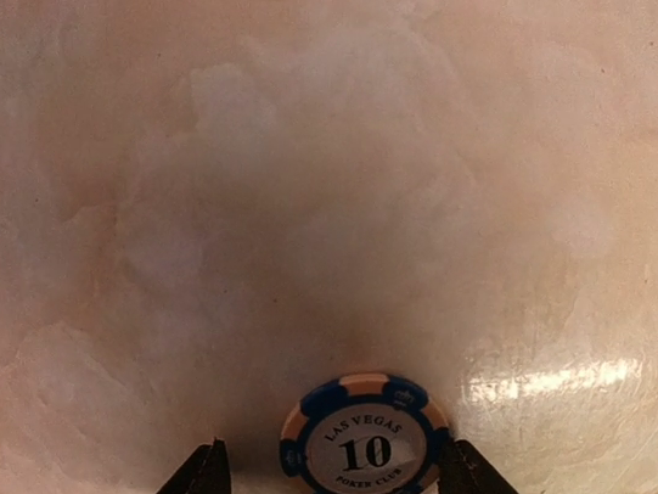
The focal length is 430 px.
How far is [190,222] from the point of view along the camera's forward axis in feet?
0.289

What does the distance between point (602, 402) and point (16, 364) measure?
16.0 cm

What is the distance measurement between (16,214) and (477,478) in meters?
0.122

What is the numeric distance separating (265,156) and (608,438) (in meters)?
0.114

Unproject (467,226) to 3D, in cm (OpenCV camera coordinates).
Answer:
(2.9, -0.4, 8.5)

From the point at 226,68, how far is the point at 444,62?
0.147ft

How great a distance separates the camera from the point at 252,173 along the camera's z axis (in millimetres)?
86

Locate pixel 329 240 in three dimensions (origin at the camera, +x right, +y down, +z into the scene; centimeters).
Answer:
(0.0, -0.1, 8.7)

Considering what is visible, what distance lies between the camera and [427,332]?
9.0 centimetres

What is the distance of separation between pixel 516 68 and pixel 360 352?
2.73 inches

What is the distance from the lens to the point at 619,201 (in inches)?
3.25

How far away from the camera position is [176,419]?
0.096 metres

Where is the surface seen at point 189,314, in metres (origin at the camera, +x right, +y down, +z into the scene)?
(-0.031, 0.015, 0.091)

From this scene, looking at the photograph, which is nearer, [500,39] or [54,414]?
[500,39]

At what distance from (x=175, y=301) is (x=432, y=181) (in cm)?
6.1

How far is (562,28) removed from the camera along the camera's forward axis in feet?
0.252

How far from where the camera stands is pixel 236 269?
0.089 metres

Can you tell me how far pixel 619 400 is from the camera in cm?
9.0

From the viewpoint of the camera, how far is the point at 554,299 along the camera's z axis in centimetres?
8.7
